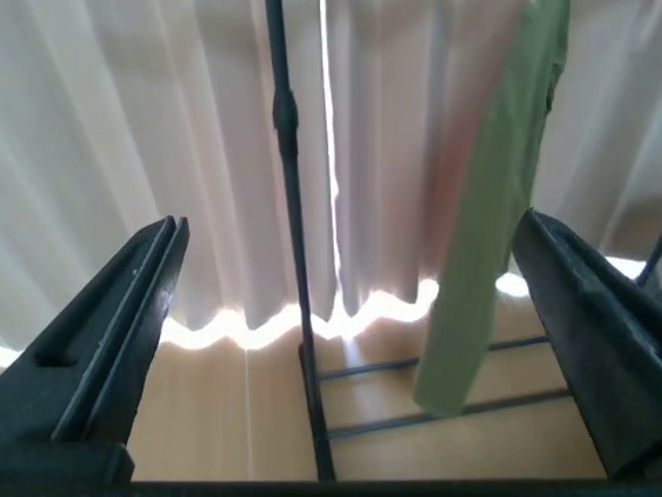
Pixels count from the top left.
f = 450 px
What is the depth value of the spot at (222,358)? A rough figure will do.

123 centimeters

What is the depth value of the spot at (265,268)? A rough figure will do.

114 centimeters

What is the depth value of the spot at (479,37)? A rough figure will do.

82 centimeters

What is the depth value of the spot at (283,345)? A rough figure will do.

125 centimeters

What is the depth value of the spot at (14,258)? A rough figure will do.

99 centimeters

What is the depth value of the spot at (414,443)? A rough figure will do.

104 centimeters

